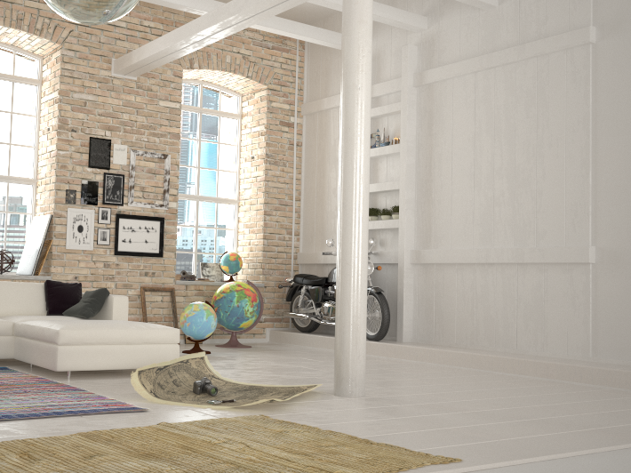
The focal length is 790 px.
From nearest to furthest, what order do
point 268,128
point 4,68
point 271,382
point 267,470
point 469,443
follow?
point 267,470
point 469,443
point 271,382
point 4,68
point 268,128

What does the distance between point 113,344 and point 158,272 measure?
152 inches

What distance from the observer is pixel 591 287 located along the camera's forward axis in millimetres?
8355

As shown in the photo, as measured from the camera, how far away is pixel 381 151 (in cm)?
1054

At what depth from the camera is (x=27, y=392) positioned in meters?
5.44

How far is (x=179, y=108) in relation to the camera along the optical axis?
34.9ft

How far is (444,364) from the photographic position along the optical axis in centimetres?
895

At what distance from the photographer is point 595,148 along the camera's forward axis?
8427 millimetres

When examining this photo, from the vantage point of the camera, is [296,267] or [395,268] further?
[296,267]

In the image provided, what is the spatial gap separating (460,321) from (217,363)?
305 cm

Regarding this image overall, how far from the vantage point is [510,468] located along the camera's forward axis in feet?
13.2

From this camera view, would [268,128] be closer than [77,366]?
No

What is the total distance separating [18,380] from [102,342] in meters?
0.74

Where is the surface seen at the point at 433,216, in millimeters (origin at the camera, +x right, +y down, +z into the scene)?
(1422, -246, 9974)

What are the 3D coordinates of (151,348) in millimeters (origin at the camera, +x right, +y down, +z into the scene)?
(-1412, 972, 6723)

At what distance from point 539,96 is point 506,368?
295cm

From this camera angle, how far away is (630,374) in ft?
24.2

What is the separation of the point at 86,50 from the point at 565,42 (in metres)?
5.60

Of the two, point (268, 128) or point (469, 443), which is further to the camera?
point (268, 128)

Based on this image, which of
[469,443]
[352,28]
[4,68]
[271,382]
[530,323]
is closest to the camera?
[469,443]

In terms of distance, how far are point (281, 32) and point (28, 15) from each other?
3189 millimetres

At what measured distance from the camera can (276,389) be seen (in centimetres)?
619

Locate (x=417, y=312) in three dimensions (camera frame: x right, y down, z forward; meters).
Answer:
(1.24, 0.94, 10.08)
